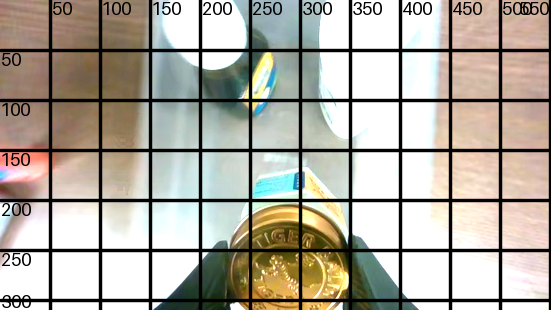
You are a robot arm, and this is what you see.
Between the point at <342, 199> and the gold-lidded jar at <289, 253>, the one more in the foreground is the gold-lidded jar at <289, 253>.
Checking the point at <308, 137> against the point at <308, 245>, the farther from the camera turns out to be the point at <308, 137>.
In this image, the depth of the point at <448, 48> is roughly 22.0 cm.
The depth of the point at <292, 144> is 22.9 cm.
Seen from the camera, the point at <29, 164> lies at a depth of 23.1 cm.
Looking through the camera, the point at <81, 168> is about 24.5 cm away.
